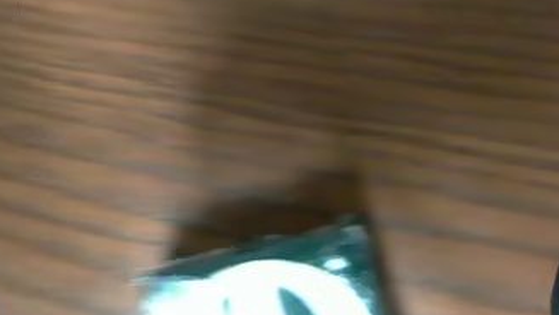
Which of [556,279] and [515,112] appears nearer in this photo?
[556,279]

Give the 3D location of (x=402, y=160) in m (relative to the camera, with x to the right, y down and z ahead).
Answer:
(0.038, 0.001, 0.176)

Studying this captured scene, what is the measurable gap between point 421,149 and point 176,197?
79 mm

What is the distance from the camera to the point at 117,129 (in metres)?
0.18

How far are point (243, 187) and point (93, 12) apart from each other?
7.9 centimetres

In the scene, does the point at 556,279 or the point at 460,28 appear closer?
the point at 556,279

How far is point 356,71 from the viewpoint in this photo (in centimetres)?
17.8

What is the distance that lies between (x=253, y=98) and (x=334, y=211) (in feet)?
0.14

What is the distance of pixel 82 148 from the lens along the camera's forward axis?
0.600 feet

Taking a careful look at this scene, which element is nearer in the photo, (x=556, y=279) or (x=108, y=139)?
(x=556, y=279)

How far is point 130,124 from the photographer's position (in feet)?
0.60

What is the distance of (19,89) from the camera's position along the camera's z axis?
7.28 inches

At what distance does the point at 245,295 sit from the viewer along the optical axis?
0.15 meters

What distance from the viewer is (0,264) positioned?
0.600 feet

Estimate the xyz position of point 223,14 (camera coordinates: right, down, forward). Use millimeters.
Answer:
(-19, -48, 181)

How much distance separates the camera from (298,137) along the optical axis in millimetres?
178

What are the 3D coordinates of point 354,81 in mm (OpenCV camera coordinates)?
(24, -25, 178)

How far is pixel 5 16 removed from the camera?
0.19 meters

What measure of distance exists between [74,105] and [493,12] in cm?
14.0

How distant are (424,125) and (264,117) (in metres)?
0.05

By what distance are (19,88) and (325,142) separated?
0.11 meters
